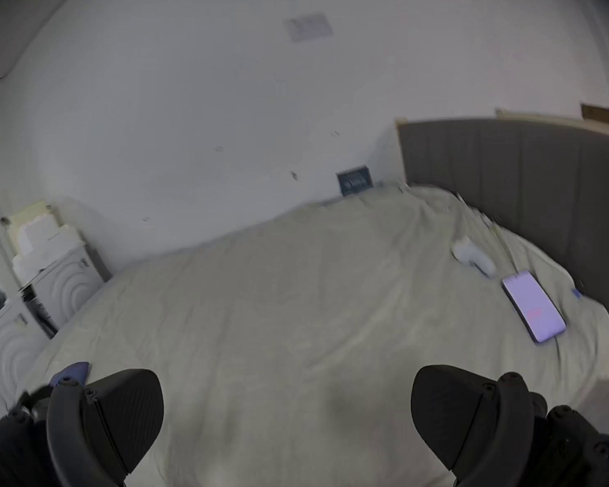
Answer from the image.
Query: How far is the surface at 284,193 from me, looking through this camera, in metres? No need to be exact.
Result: 1.26 metres
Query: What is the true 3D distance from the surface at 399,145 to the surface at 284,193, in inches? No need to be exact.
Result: 26 inches
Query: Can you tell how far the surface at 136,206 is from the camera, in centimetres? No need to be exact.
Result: 125 centimetres
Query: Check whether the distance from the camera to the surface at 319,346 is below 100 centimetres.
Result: yes
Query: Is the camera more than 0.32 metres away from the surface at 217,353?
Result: yes
